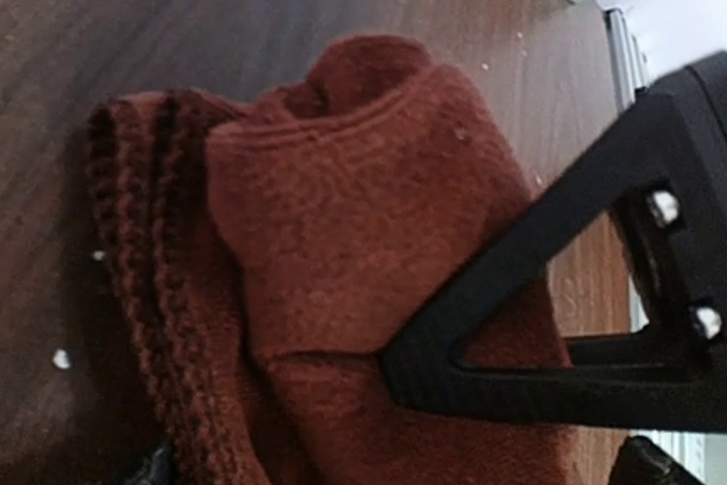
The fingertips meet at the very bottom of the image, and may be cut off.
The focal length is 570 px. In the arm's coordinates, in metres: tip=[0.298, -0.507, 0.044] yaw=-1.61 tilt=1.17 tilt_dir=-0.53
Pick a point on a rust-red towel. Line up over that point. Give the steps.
Rust-red towel: pixel (349, 314)
Going straight down, the gripper lands at: (371, 473)
Gap right in the picture ~ -0.014 m
Gap up in the picture ~ 0.027 m
Picture right, in the arm's axes = (cos(yaw), sin(yaw)) = (cos(-1.61), sin(-1.61)) = (-0.039, -0.999)
Picture up, in the arm's axes = (-sin(yaw), cos(yaw)) = (0.999, -0.039)
Move = gap right * picture right + gap up * picture up = -0.014 * (-0.039, -0.999) + 0.027 * (0.999, -0.039) = (0.028, 0.013) m
New position = tip + move = (0.298, -0.507) + (0.028, 0.013) = (0.326, -0.494) m
Length of the move = sqrt(0.028**2 + 0.013**2) = 0.031 m
Already lined up (within 0.02 m)? 0.031 >= 0.02, so no
